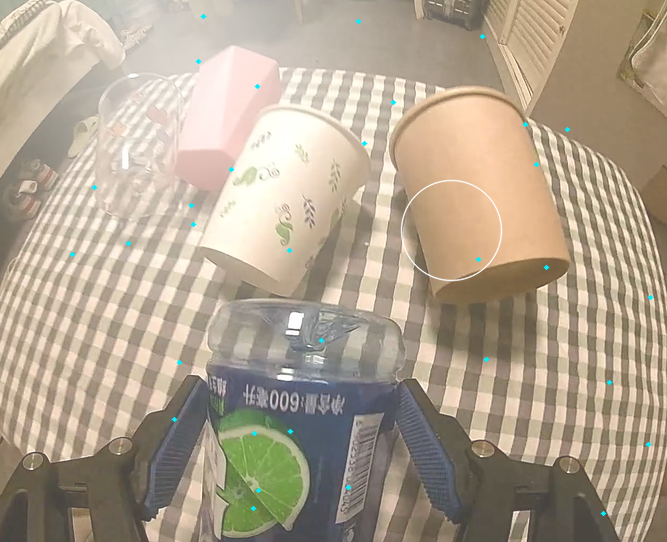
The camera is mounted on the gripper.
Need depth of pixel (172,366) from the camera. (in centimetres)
15.5
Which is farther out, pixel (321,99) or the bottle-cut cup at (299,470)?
pixel (321,99)
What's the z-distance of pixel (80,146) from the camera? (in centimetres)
97.2
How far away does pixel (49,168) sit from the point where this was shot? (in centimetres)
87.3
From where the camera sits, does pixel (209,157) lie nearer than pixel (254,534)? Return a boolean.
false
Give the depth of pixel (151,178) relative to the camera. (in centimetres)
18.8
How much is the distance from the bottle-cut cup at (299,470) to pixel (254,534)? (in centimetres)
2.5
